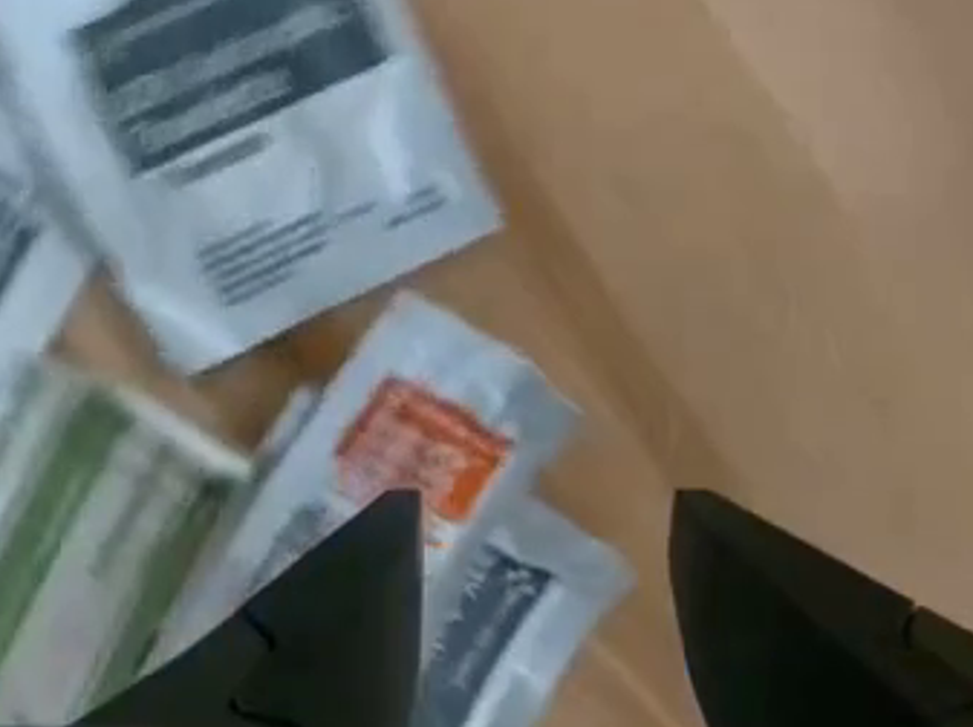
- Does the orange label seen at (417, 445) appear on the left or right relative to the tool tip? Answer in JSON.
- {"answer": "left"}
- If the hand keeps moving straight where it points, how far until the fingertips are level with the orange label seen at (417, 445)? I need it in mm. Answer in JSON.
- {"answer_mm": 22}
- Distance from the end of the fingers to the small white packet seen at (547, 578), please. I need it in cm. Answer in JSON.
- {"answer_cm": 2.8}
